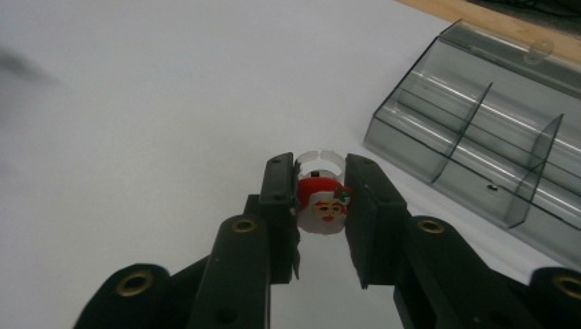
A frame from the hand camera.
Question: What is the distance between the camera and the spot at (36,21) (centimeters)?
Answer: It's 33.4 centimeters away.

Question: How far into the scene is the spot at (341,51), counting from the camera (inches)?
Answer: Estimated at 12.7 inches.

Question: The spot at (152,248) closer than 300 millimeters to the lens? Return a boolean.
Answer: True

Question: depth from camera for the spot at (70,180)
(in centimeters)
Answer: Maybe 23.3 centimeters.

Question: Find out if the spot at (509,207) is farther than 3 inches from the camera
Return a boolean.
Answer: True

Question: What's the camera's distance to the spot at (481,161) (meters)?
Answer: I'd estimate 0.246 meters.

